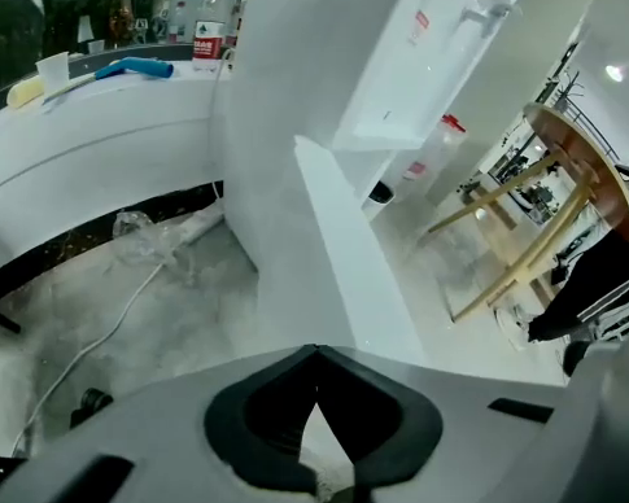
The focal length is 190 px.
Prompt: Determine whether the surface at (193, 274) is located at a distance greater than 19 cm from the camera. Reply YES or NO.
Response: YES

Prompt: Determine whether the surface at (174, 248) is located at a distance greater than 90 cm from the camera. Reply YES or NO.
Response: NO

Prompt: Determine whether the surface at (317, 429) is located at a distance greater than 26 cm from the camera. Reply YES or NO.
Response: YES

